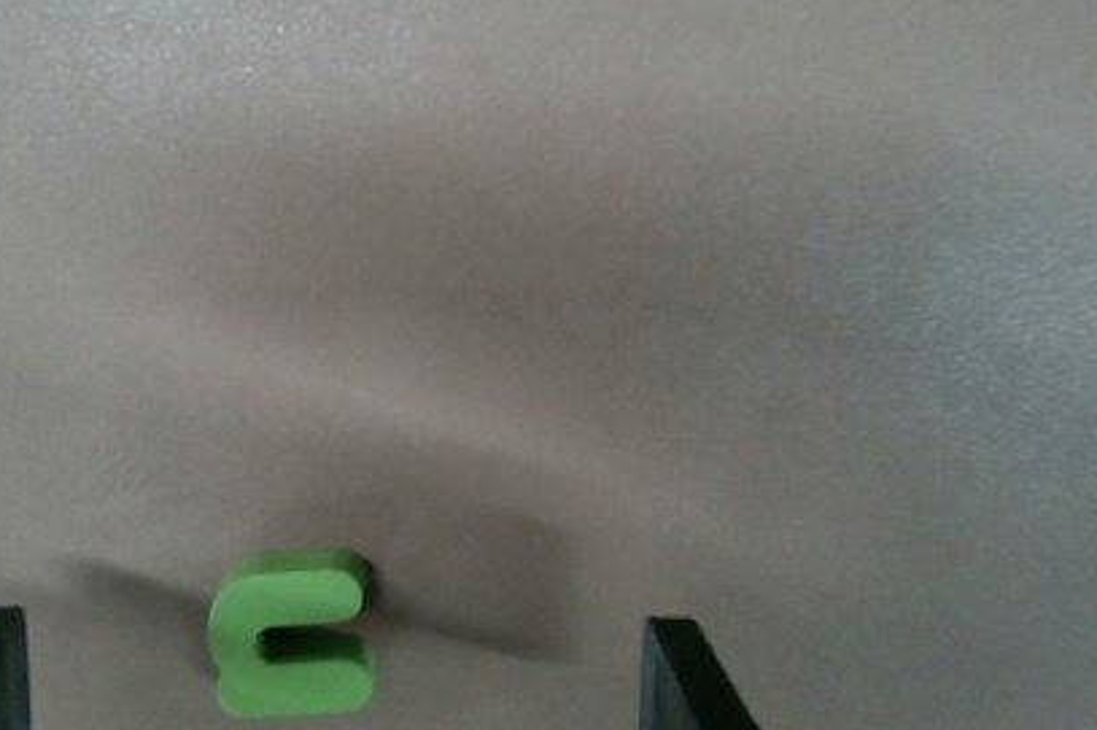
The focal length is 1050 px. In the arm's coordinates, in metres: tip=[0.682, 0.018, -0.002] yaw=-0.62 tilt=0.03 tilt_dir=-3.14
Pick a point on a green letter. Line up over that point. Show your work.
Green letter: pixel (292, 631)
Going straight down, the gripper lands at: (336, 665)
Gap right in the image ≈ -0.007 m
Gap up in the image ≈ 0.005 m
Image right, in the arm's axes = (cos(yaw), sin(yaw)) = (cos(-0.62), sin(-0.62)) = (0.814, -0.581)
Image up, in the arm's axes = (-sin(yaw), cos(yaw)) = (0.581, 0.814)
Move = gap right × image right + gap up × image up = -0.007 × (0.814, -0.581) + 0.005 × (0.581, 0.814) = (-0.003, 0.008) m
New position = tip + move = (0.682, 0.018) + (-0.003, 0.008) = (0.679, 0.026) m
Distance to move = √((-0.003)² + 0.008²) = 0.009 m
Already lined up (within 0.02 m)? 0.009 < 0.02, so yes
